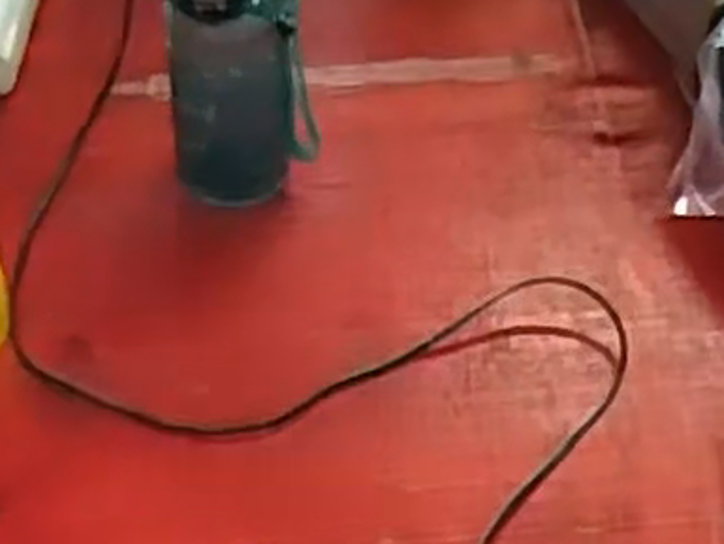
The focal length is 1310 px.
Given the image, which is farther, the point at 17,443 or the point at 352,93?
the point at 352,93

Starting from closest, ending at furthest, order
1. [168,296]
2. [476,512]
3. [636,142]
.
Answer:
[476,512] < [168,296] < [636,142]

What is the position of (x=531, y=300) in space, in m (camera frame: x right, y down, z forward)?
(0.099, 0.017, 0.771)

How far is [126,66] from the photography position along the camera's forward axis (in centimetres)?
85.4

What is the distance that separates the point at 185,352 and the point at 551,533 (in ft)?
0.752

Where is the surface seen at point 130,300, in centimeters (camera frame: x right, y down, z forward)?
(-13.5, 1.6, 76.1)

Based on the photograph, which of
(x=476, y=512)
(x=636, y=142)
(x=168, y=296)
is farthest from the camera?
(x=636, y=142)

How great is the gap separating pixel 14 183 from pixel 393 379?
25.9 centimetres

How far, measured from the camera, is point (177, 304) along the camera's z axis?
2.512ft

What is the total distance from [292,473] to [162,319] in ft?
0.409

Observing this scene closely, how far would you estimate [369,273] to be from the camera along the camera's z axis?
2.571 ft

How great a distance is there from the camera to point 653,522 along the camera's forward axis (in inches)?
27.08

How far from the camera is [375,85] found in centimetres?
86.4

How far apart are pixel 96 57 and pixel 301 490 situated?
335mm

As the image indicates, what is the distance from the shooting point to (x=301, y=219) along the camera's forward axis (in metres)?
0.806

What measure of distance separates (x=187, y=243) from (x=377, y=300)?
4.76 inches

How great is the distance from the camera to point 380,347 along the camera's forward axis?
75.6 centimetres

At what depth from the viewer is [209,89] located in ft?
2.372

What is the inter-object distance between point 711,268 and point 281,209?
26.0 cm

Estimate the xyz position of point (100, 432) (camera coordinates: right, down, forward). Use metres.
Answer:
(-0.143, 0.088, 0.713)

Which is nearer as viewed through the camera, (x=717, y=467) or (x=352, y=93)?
(x=717, y=467)

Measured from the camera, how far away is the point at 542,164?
0.830 meters
